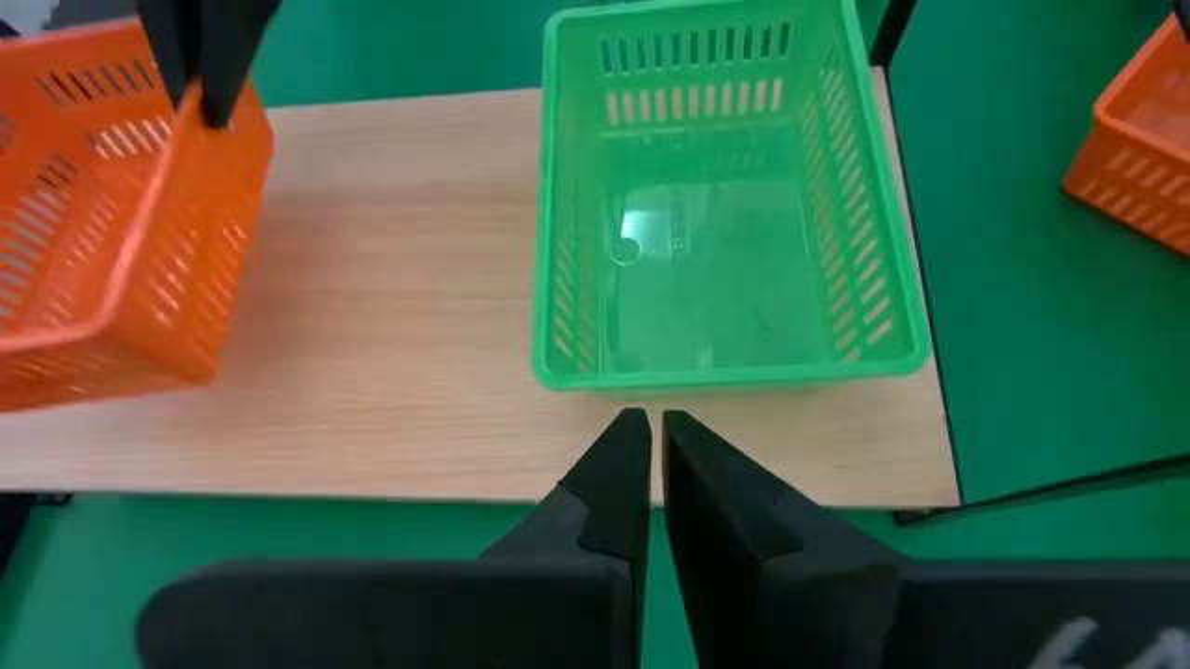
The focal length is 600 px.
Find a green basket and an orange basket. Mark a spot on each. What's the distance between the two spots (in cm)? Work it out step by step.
Green basket: pixel (729, 268), depth ≈ 24.6 cm
Orange basket: pixel (155, 231), depth ≈ 19.1 cm
Difference in the image plane ≈ 19.6 cm
Depth difference = 24.6 - 19.1 = 5.5 cm
Distance = √(difference in the image plane² + depth difference²) = √(19.6² + 5.5²) = 20.4 cm
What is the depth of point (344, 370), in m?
0.25
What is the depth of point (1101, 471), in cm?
23.2
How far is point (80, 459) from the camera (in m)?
0.25
